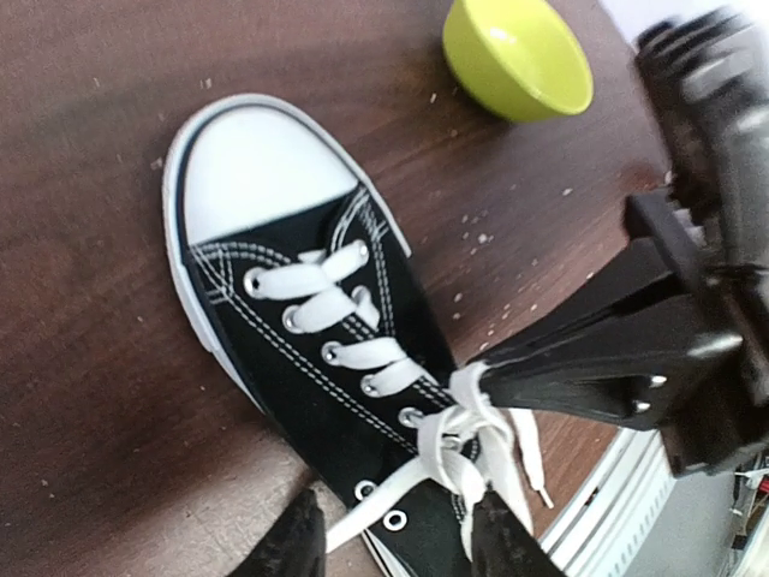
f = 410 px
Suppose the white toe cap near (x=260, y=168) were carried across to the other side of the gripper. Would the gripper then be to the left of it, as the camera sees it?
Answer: yes
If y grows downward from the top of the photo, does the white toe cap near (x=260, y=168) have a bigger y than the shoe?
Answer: no
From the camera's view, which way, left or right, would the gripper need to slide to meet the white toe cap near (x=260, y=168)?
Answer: left
